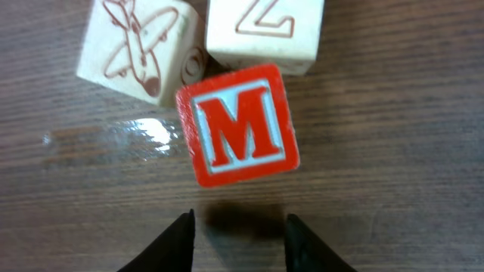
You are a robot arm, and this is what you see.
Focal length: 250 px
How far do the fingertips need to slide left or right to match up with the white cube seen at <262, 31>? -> 0.006 metres right
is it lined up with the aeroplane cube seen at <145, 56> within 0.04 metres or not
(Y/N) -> N
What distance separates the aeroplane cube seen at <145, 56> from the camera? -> About 0.069 metres
